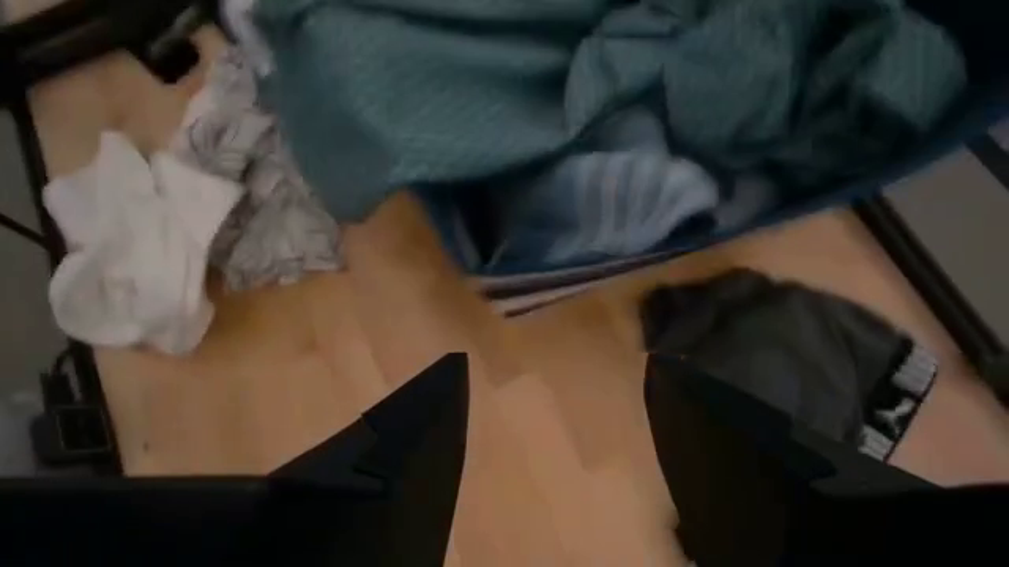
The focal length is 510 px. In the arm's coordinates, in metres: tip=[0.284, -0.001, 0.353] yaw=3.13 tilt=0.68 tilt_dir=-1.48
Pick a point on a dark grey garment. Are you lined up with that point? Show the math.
Dark grey garment: pixel (779, 337)
Going straight down, the gripper lands at: (553, 434)
Gap right in the image ≈ 0.194 m
Gap up in the image ≈ 0.077 m
Image right, in the arm's axes = (cos(yaw), sin(yaw)) = (cos(3.13), sin(3.13)) = (-1.000, 0.012)
Image up, in the arm's axes = (-sin(yaw), cos(yaw)) = (-0.012, -1.000)
Move = gap right · image right + gap up · image up = 0.194 · (-1.000, 0.012) + 0.077 · (-0.012, -1.000) = (-0.195, -0.075) m
Target = tip + move = (0.284, -0.001) + (-0.195, -0.075) = (0.089, -0.076) m
Distance to move = √((-0.195)² + (-0.075)²) = 0.209 m
Lined up (within 0.02 m)? 0.209 ≥ 0.02, so no
